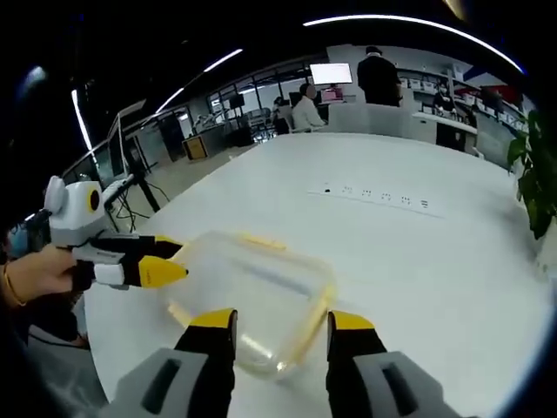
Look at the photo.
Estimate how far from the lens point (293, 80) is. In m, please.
3.340

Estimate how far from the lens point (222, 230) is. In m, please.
0.340

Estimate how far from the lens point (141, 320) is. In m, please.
0.194

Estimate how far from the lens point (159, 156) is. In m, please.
4.473

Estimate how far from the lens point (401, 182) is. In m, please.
0.357

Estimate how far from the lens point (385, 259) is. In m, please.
0.214

